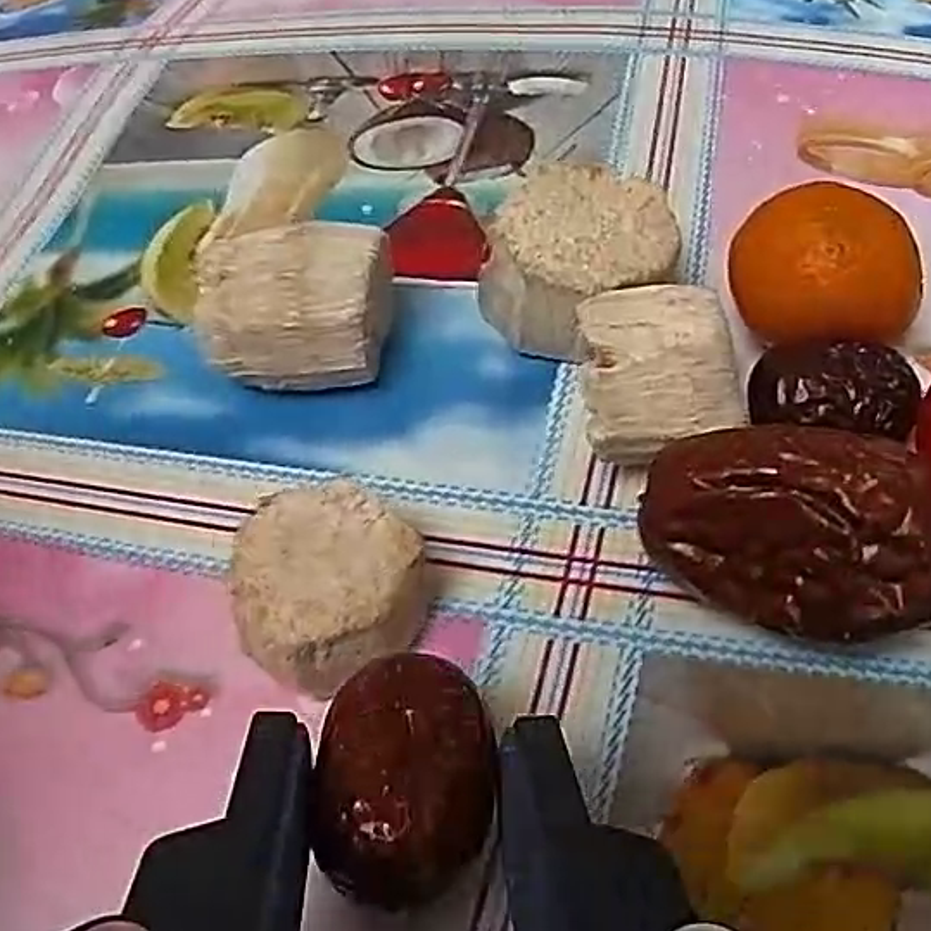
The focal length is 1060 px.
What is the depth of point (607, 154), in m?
0.21
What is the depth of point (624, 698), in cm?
14.0
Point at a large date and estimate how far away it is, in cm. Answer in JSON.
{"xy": [816, 534], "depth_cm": 12.7}
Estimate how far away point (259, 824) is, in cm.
9.7
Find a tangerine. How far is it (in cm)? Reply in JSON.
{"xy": [824, 254], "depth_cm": 15.1}
